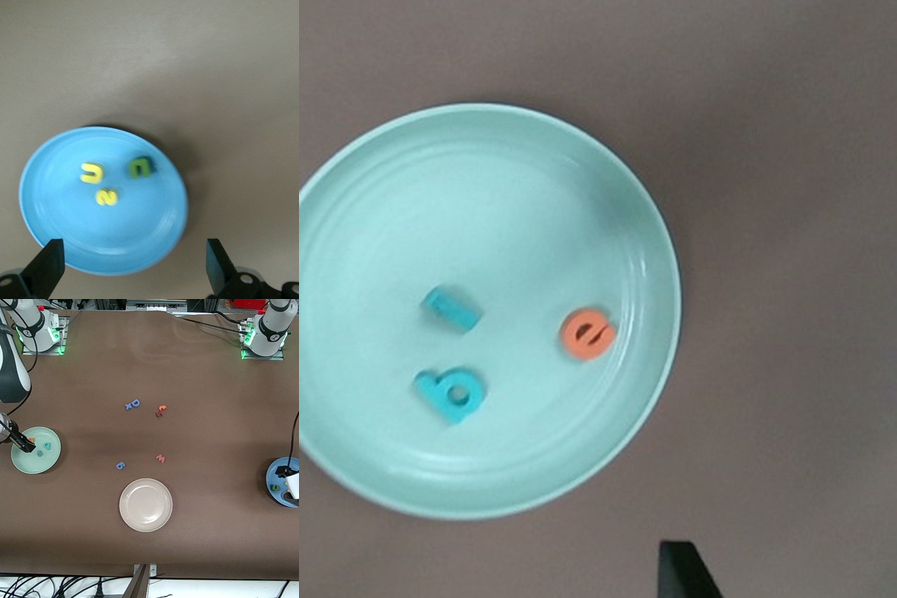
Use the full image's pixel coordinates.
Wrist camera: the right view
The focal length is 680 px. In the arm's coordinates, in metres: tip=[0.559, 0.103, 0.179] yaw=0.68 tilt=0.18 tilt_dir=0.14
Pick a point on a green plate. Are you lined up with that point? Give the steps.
Green plate: at (325, 220)
Going straight down, the gripper lands at: (431, 357)
Offset right in the picture ≈ -0.046 m
Offset up in the picture ≈ 0.069 m
Picture right, in the arm's axes = (cos(yaw), sin(yaw)) = (cos(0.68), sin(0.68)) = (0.778, 0.629)
Picture up, in the arm's axes = (-sin(yaw), cos(yaw)) = (-0.629, 0.778)
Move = offset right × picture right + offset up × picture up = -0.046 × (0.778, 0.629) + 0.069 × (-0.629, 0.778) = (-0.079, 0.025) m
Target = tip + move = (0.559, 0.103) + (-0.079, 0.025) = (0.480, 0.128) m
Length of the move = √((-0.079)² + 0.025²) = 0.083 m
Lined up (within 0.02 m)? 0.083 ≥ 0.02, so no
